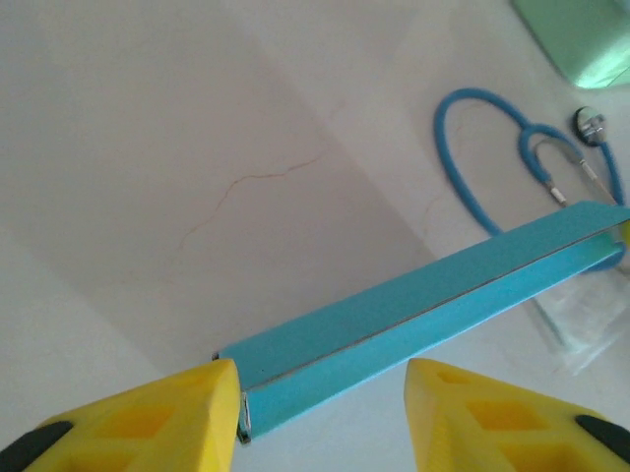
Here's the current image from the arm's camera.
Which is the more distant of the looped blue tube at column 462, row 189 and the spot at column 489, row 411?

The looped blue tube at column 462, row 189 is the more distant one.

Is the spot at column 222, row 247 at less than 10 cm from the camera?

nope

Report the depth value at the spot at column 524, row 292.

Estimated at 16.1 cm.

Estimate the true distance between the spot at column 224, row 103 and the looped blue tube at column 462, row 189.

Estimated: 21.4 cm.

